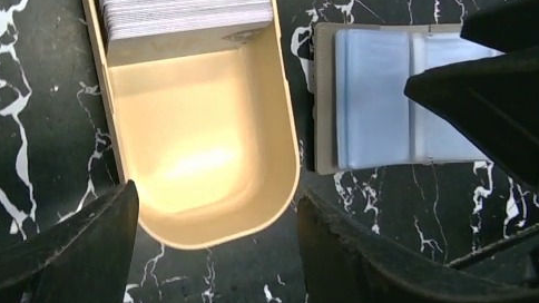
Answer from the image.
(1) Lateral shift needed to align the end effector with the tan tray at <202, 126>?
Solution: left 1.0 cm
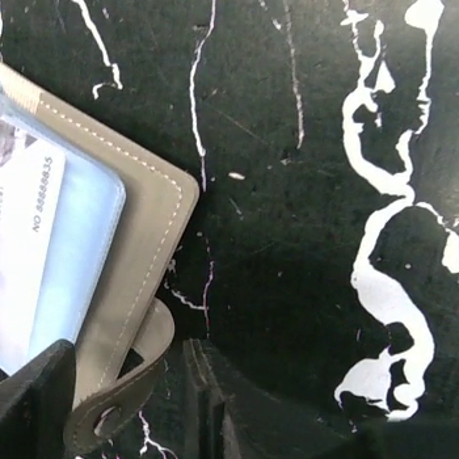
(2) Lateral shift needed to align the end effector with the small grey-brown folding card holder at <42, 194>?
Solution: left 2.6 cm
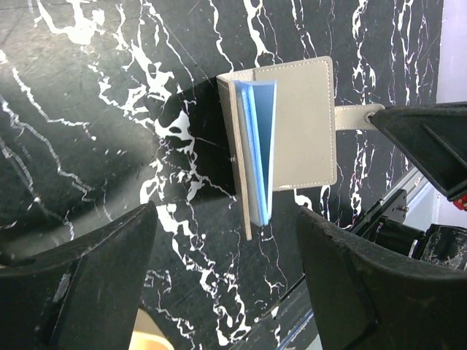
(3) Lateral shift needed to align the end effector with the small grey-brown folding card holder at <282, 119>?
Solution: right 4.4 cm
